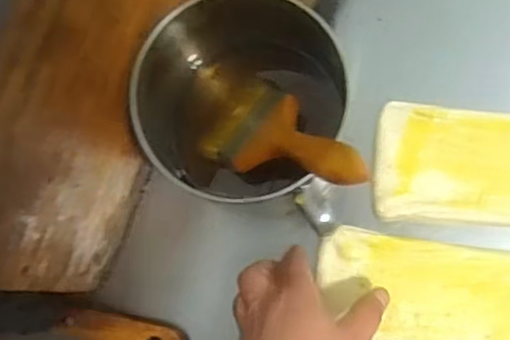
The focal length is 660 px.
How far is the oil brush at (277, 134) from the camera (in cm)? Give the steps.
Opposite edges: (213, 122), (368, 178)
Real size across the line of sight ~ 11.0 cm
Apparent size = sqrt((368 - 213)**2 + (178 - 122)**2) = 165 px
Depth = focal length * real size / apparent size = 660 * 11.0 / 165 = 44.0 cm
